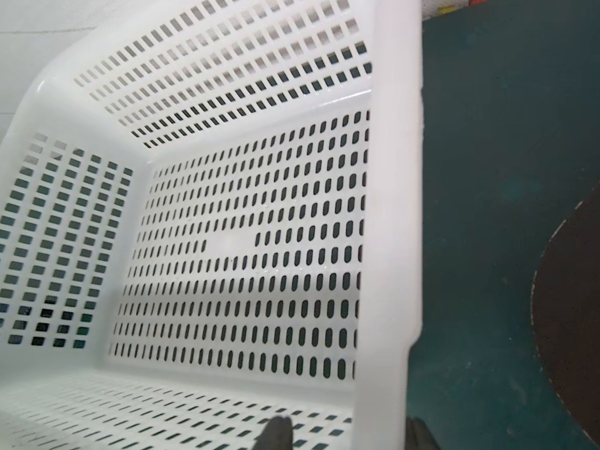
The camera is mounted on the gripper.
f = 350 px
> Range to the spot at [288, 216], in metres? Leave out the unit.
0.25
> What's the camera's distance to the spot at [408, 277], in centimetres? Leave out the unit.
9
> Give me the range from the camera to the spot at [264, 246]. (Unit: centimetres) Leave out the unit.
25
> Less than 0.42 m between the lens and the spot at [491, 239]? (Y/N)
Y.
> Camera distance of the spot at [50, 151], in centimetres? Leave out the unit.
31
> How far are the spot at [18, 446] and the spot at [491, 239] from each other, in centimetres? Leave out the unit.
26
